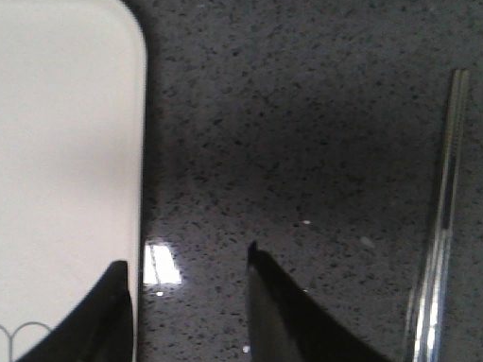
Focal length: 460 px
> How far apart sideways are the gripper tips and the chopsticks at <440, 231>, and in what direction?
From here, 12.0 centimeters right.
> With 5 centimeters more along my pointing direction, would I still be short of the chopsticks at <440, 231>?
yes
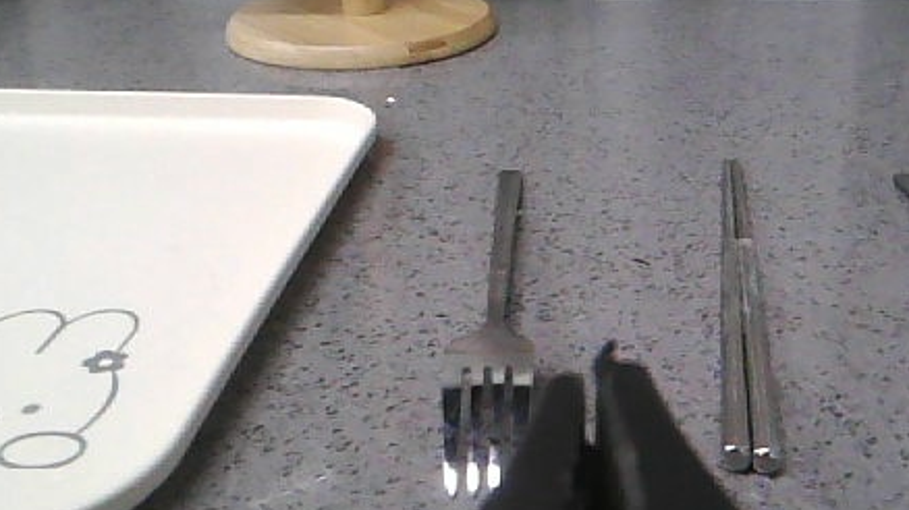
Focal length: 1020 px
> How far apart sideways are the gripper tips and the fork at <492, 338>, and in what direction?
From here, 2.8 centimeters left.
> With 30 centimeters more along my pointing direction, would I still be short of the fork at <492, 338>?
no
